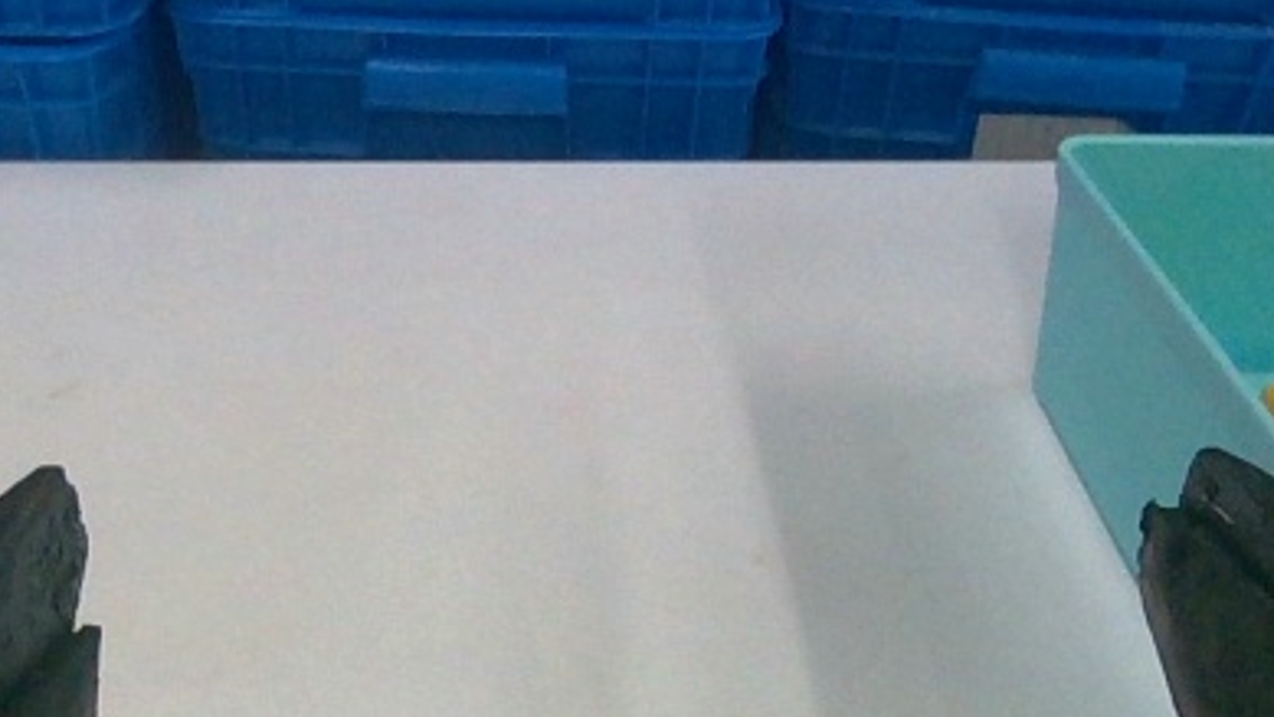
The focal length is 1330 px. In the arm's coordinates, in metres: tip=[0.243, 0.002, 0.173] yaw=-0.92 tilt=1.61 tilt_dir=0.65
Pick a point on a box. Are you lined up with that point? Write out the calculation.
Box: at (1124, 319)
Where the gripper would land if it went straight down: below the picture
Offset right in the picture ≈ 0.181 m
Offset up in the picture ≈ 0.264 m
Picture right, in the arm's axes = (cos(yaw), sin(yaw)) = (cos(-0.92), sin(-0.92)) = (0.606, -0.796)
Picture up, in the arm's axes = (-sin(yaw), cos(yaw)) = (0.796, 0.606)
Move = offset right × picture right + offset up × picture up = 0.181 × (0.606, -0.796) + 0.264 × (0.796, 0.606) = (0.320, 0.016) m
Goal = tip + move = (0.243, 0.002) + (0.320, 0.016) = (0.563, 0.018) m
Distance to move = √(0.320² + 0.016²) = 0.320 m
Lined up (within 0.02 m)? 0.320 ≥ 0.02, so no
